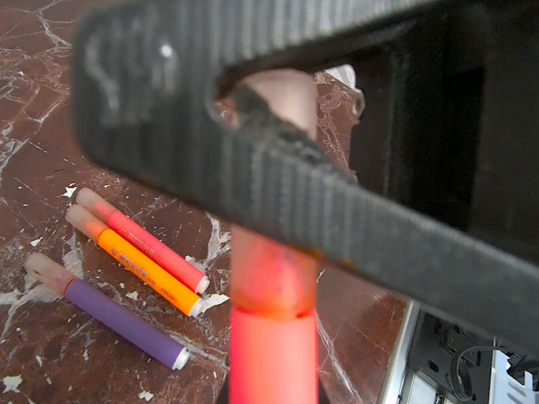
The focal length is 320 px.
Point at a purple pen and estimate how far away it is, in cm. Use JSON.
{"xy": [74, 289], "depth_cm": 23.1}
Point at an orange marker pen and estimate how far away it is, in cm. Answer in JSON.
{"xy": [154, 275], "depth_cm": 25.1}
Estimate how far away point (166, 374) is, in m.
0.227
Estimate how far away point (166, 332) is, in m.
0.242
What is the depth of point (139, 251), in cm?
26.2
